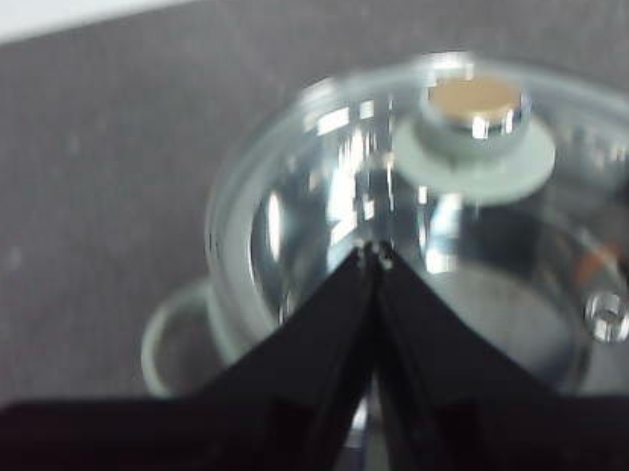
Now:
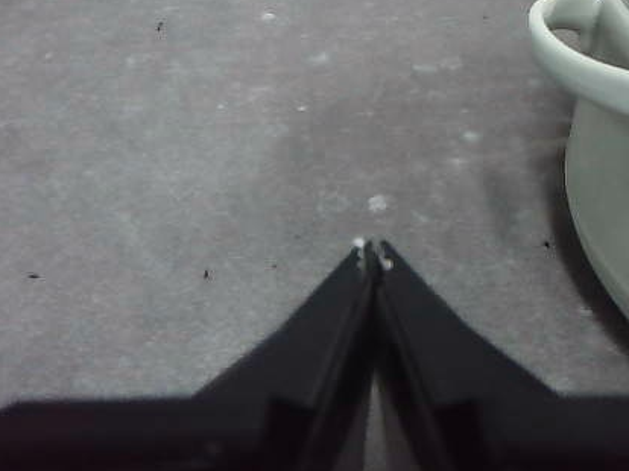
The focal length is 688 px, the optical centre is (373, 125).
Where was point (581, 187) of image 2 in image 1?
hidden
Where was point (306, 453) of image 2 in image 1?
on the gripper
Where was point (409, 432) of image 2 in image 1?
on the gripper
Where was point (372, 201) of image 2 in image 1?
hidden
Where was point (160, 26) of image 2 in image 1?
out of view
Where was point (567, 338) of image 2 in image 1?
out of view
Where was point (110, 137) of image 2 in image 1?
out of view
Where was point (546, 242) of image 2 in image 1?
hidden
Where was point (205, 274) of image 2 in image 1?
out of view
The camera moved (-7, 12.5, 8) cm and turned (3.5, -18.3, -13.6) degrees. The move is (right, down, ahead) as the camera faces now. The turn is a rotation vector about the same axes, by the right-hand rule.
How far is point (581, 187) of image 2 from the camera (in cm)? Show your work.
In image 1: hidden, so can't triangulate
Estimated depth ≈ 26.7 cm
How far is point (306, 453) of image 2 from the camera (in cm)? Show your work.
In image 1: it moves with the camera, so can't triangulate
Estimated depth ≈ 7.1 cm
